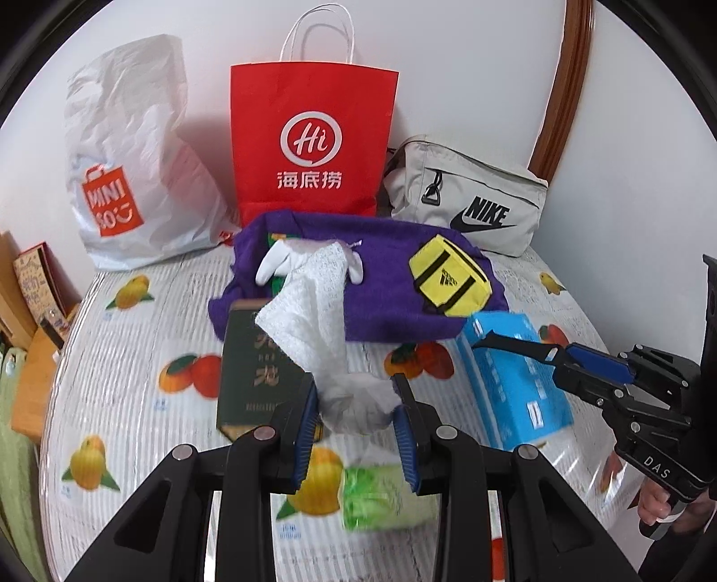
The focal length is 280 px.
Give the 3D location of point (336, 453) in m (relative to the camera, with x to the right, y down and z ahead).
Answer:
(-0.015, 0.125, 0.219)

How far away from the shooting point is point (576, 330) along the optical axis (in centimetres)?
37.6

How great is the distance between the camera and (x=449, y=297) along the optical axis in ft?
1.091

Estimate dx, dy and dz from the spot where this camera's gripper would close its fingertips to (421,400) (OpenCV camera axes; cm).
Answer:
(7.0, 5.7, 13.6)

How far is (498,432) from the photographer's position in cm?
22.4

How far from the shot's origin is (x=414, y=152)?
407 mm

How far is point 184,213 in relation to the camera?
29.7 cm

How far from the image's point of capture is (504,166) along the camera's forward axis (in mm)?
409

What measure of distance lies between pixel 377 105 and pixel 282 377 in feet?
1.174

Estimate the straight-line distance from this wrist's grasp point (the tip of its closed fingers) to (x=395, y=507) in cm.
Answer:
12.3

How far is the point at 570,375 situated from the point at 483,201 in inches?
15.13

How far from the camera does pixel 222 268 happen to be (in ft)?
1.153

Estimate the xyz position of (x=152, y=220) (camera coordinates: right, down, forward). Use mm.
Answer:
(-254, -115, 265)

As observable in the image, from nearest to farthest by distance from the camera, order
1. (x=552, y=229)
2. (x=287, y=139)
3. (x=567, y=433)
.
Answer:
(x=567, y=433) < (x=287, y=139) < (x=552, y=229)

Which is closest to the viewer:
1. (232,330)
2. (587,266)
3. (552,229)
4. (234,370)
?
(234,370)

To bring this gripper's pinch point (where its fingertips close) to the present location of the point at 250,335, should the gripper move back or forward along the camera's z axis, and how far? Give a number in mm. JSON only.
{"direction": "forward", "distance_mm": 85}

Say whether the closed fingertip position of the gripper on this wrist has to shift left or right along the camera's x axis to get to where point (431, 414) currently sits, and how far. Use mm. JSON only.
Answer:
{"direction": "right", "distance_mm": 27}

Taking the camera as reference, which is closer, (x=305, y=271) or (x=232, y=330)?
(x=305, y=271)

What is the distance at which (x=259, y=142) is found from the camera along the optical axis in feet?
1.021

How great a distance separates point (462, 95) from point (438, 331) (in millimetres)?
499

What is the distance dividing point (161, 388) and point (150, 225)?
20.5cm

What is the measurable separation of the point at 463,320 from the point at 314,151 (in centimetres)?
29.8

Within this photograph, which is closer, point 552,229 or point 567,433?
point 567,433

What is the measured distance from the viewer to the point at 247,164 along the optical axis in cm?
33.4

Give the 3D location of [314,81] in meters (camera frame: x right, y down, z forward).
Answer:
(-0.051, -0.295, 0.259)

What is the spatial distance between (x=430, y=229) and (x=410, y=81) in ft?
0.991
